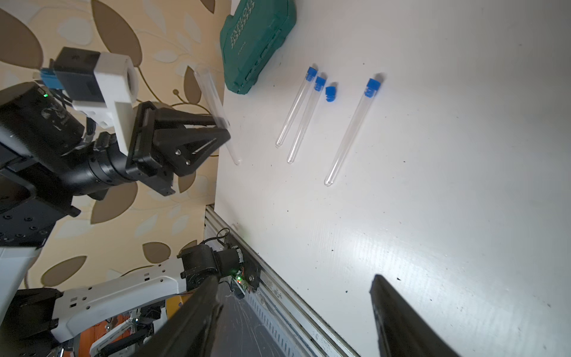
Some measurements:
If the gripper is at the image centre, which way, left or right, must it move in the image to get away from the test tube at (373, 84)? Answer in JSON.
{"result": "left"}
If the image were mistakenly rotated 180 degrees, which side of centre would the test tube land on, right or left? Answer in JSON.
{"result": "left"}
